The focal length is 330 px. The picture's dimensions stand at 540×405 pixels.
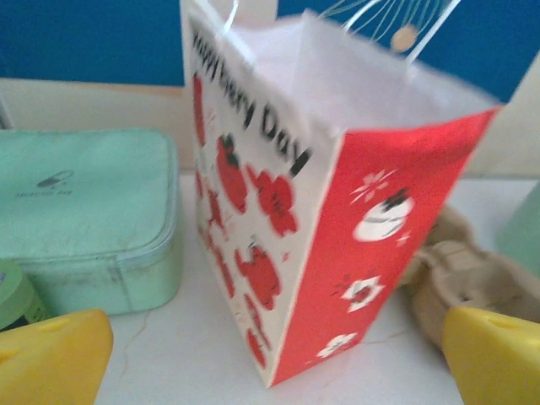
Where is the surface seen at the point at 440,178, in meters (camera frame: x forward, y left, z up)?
(0.193, -0.099, 0.014)

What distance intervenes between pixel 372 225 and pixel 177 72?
0.390m

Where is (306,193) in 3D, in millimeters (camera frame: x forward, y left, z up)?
(161, -17, 4)

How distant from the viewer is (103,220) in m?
0.312

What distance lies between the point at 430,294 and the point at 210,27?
0.961ft

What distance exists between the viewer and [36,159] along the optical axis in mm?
381

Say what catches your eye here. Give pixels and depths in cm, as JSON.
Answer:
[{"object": "small green jar", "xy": [13, 295], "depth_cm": 23.8}, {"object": "brown pulp cup carrier", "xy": [460, 270], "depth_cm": 32.1}, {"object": "red-and-white paper bag", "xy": [337, 211], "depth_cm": 16.5}, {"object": "mint-green box", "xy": [84, 211], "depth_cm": 31.9}]

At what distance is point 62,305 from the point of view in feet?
1.007

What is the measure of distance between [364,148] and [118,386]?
0.968ft

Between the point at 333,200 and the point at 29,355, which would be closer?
the point at 29,355

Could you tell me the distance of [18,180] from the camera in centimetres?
35.0

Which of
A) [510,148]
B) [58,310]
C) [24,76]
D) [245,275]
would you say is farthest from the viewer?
[510,148]

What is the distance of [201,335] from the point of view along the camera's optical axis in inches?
13.11

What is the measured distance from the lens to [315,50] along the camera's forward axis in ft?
0.999

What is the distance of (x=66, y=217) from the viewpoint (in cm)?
31.0

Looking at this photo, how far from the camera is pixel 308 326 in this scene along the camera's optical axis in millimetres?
236

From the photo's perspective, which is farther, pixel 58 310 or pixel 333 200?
pixel 58 310

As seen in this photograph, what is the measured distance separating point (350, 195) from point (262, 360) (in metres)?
0.199
